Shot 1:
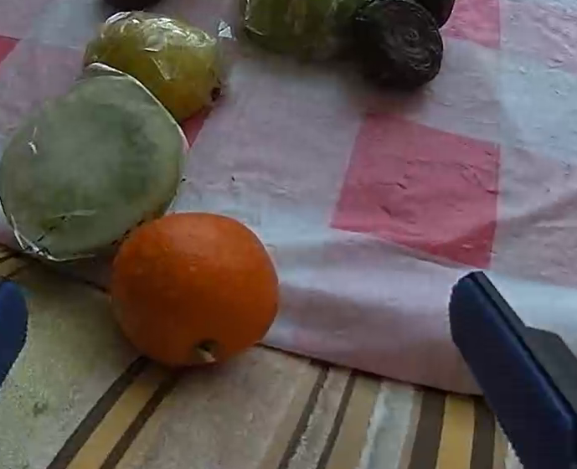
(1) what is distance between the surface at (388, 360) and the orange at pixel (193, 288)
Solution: 2.6 inches
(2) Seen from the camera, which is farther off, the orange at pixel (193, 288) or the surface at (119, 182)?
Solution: the surface at (119, 182)
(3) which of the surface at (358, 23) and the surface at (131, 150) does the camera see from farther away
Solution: the surface at (358, 23)
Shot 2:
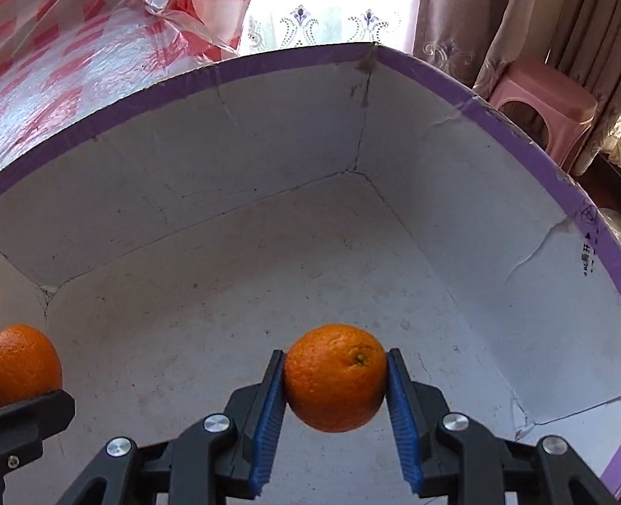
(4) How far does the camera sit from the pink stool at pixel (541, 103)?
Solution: 26.8 inches
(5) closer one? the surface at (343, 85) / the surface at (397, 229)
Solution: the surface at (343, 85)
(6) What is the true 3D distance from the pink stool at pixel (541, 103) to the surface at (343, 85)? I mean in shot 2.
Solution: 32.1 inches
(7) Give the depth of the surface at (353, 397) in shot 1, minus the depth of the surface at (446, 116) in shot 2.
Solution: -0.9 inches
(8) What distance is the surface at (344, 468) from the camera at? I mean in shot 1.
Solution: 4.9 inches
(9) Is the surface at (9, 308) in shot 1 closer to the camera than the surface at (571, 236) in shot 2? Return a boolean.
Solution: true
